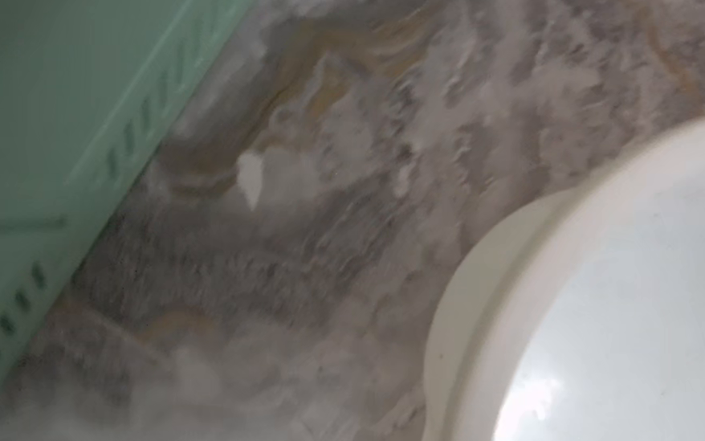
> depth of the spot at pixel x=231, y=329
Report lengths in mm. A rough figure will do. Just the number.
145
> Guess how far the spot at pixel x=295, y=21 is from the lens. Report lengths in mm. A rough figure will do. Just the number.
140
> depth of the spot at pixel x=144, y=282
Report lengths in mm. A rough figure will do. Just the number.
145
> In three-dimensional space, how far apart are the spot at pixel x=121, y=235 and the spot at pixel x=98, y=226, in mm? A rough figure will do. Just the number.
13
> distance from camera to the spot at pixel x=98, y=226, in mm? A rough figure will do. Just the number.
131
